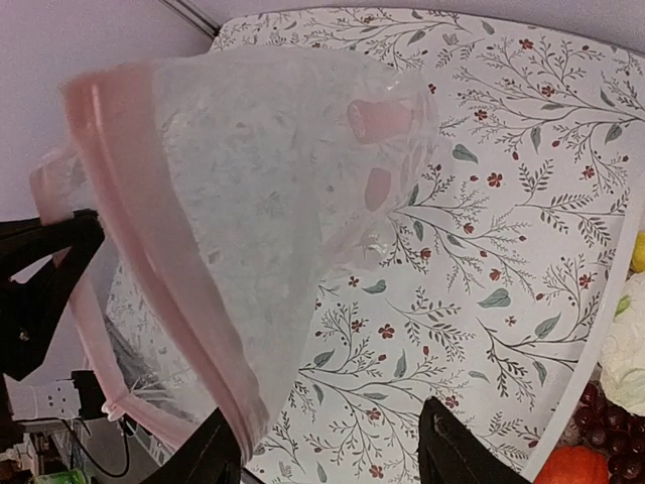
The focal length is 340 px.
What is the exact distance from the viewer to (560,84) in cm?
30.5

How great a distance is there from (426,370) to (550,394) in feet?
0.443

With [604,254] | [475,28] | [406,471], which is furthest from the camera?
[475,28]

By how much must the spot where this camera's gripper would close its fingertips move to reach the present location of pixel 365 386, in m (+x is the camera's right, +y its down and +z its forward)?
(0.045, 0.111, 0.264)

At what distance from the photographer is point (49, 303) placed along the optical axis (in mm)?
124

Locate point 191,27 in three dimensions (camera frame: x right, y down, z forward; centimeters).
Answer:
(-29.9, -48.0, 63.7)

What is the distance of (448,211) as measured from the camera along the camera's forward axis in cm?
35.0

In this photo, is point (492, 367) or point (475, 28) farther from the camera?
point (475, 28)

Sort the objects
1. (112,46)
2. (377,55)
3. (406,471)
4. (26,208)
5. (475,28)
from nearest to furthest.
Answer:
(406,471) → (475,28) → (377,55) → (26,208) → (112,46)

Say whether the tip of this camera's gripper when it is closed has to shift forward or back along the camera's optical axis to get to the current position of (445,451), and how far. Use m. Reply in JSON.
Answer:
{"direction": "back", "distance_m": 0.025}

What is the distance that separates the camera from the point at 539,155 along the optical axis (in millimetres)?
310

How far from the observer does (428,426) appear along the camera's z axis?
0.083m

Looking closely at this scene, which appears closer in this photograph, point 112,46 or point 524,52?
point 524,52

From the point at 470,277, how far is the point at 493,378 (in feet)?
0.350

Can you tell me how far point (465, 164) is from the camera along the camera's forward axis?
0.350m

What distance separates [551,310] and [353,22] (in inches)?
18.80

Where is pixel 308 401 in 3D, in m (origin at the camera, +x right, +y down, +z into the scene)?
(-0.018, 0.196, 0.386)

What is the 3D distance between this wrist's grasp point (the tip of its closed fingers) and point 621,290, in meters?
0.226

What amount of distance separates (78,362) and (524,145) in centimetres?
97.2

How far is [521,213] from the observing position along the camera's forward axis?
312 millimetres

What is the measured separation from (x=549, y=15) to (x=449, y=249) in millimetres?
338

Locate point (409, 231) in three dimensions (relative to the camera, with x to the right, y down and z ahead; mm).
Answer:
(93, -9, 367)

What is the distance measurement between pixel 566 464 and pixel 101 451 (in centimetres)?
90.0

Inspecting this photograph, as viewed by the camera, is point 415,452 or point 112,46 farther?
point 112,46

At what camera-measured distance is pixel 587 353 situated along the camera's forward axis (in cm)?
18.2

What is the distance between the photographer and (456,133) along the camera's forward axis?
359mm

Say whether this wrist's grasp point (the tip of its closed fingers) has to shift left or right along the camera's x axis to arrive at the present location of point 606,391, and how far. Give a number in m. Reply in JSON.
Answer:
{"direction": "right", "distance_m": 0.240}
